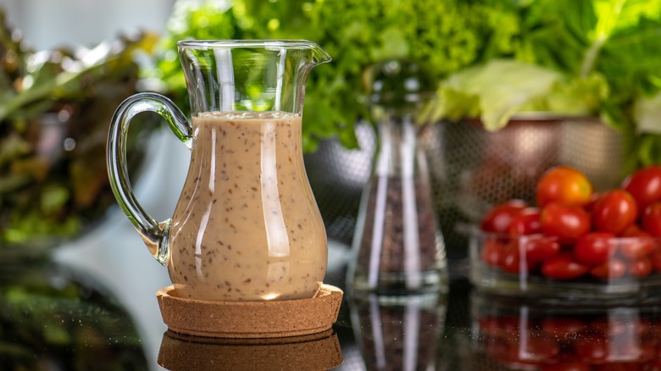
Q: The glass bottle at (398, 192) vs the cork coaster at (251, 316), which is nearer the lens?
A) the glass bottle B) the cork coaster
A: B
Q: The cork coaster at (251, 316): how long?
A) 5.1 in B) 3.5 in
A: B
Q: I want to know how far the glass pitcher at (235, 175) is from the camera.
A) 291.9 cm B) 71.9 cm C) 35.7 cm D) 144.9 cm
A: B
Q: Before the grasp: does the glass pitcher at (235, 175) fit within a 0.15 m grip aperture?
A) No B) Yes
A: B
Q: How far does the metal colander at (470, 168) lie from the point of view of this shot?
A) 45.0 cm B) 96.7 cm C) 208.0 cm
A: B
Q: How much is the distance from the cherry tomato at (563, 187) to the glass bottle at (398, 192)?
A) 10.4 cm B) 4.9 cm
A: A
